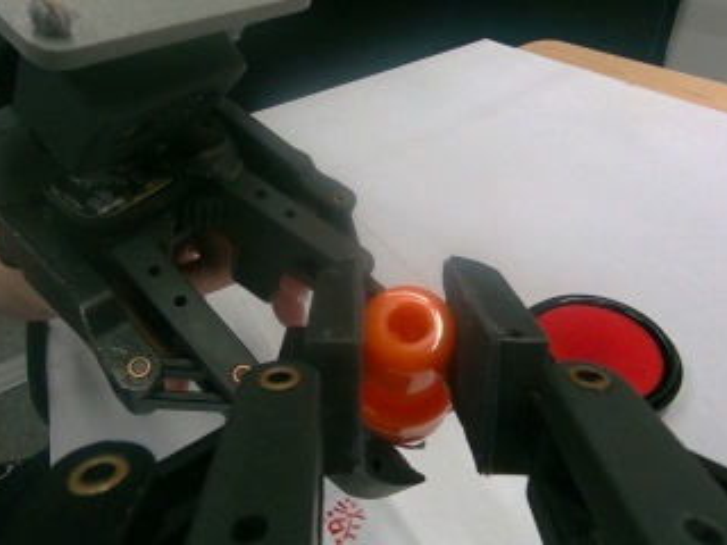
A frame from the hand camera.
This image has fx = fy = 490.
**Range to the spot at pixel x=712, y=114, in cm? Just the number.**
38.4

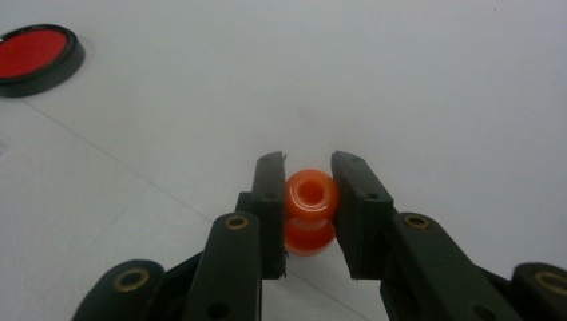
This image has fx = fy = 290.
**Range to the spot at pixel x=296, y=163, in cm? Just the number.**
16.1

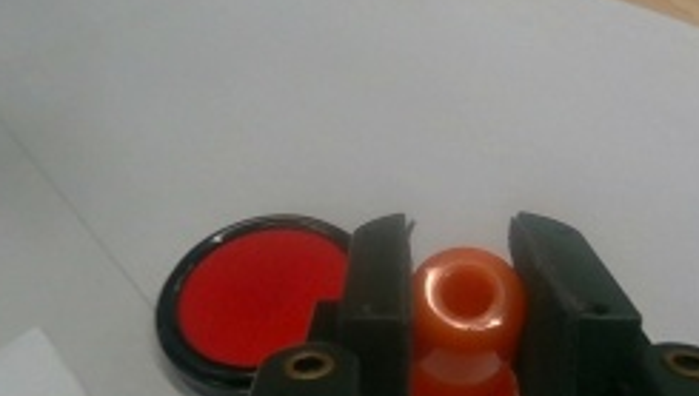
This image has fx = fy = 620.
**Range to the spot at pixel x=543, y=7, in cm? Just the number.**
34.9

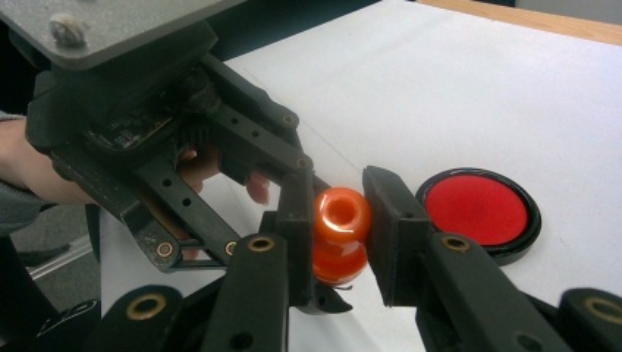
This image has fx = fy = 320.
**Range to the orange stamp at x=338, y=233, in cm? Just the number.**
9.1

